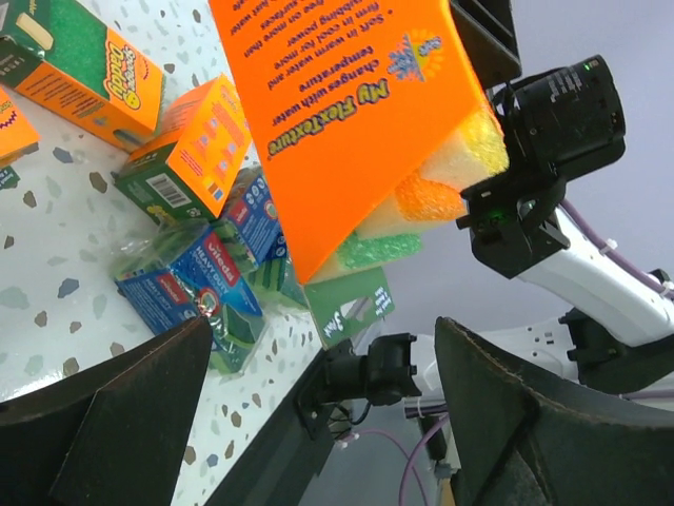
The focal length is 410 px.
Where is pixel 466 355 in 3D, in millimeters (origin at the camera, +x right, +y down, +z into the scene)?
(34, 27, 113)

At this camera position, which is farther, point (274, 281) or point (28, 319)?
point (274, 281)

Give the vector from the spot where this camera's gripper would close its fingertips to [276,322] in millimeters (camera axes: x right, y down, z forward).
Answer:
(-81, 63, 400)

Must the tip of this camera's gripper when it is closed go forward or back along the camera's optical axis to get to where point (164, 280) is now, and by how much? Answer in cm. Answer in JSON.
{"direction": "forward", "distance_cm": 18.0}

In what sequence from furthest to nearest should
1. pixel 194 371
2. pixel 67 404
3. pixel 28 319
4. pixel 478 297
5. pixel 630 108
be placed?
pixel 478 297
pixel 630 108
pixel 28 319
pixel 194 371
pixel 67 404

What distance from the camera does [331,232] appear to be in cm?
11.5

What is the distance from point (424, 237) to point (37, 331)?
661mm

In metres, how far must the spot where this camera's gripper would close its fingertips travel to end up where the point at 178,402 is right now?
0.053

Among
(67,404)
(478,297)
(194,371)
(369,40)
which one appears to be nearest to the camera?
(67,404)

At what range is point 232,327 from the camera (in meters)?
0.369

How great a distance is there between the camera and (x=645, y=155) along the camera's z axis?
64.9 cm

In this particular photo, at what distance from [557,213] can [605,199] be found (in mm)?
435

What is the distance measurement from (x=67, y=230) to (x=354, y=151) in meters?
0.301

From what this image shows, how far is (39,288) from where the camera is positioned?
11.48 inches

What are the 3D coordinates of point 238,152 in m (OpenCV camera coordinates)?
(-0.110, -0.109, 0.431)

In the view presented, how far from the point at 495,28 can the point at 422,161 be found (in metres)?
0.116

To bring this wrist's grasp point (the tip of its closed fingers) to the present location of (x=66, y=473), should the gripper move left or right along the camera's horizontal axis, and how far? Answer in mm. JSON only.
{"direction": "left", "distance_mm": 40}

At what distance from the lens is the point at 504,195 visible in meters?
0.310

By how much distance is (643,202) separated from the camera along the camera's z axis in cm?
67.0

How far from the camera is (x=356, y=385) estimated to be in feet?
1.915

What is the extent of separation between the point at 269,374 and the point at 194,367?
0.397 m

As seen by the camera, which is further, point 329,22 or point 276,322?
point 276,322

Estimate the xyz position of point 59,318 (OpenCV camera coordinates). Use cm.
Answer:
(-21.0, 4.6, 29.9)

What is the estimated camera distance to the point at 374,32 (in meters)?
0.109

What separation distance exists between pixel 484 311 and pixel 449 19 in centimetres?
78.6

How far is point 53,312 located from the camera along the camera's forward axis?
0.296m

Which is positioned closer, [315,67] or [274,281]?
[315,67]
